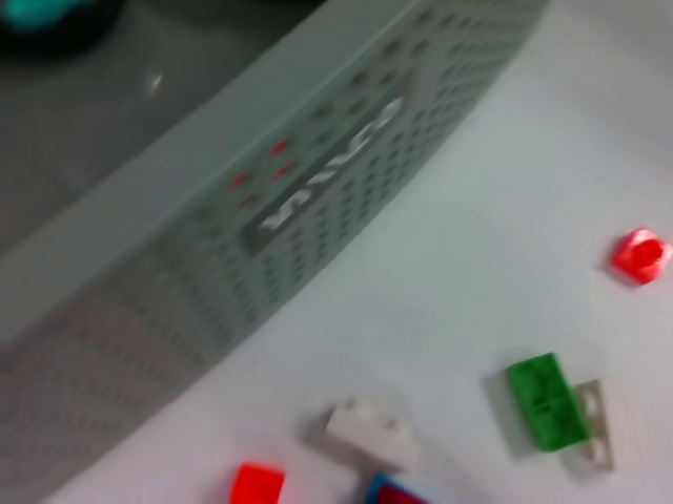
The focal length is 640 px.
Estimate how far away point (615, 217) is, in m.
0.259
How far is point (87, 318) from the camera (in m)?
0.112
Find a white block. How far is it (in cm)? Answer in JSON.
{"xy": [369, 433], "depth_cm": 21.8}
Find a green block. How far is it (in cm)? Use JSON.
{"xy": [547, 398], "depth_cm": 22.8}
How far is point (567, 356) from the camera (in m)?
0.242
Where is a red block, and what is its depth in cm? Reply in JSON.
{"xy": [639, 254], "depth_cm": 24.7}
